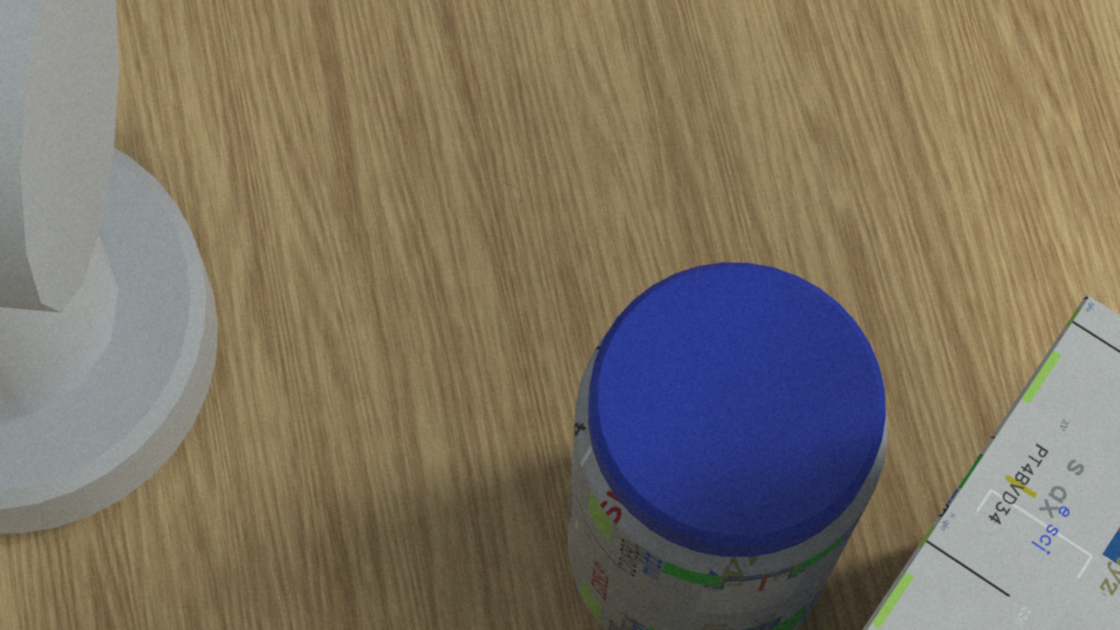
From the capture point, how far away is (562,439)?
27.02 inches

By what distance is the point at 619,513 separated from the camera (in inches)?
21.62

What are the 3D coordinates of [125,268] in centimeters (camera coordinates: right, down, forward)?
(-12.4, -1.3, 66.5)

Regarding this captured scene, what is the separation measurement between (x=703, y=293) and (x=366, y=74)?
21.2 cm

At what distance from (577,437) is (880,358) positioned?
167 mm

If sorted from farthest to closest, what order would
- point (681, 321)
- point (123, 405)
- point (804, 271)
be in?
point (804, 271) > point (123, 405) > point (681, 321)

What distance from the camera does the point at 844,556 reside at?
2.216 feet

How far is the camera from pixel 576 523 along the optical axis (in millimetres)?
610

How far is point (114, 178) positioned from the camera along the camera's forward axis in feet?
2.213

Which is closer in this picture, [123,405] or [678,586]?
[678,586]

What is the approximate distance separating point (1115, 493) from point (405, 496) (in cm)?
26.8

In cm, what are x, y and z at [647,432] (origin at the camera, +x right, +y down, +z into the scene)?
(2.0, 2.7, 53.7)

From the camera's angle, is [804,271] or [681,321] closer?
[681,321]

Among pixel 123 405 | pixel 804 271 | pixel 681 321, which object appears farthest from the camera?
pixel 804 271

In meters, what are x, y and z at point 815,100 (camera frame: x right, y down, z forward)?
(0.079, -0.067, 0.724)

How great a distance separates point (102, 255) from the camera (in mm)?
643

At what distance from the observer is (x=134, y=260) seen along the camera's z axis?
66.6cm

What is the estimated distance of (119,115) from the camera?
71.9cm

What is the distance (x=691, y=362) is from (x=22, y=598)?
9.24 inches

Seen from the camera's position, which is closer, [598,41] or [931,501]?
[931,501]

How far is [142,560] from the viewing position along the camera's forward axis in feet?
2.207

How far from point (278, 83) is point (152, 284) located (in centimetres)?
9.2

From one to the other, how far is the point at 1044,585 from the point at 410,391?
274 millimetres
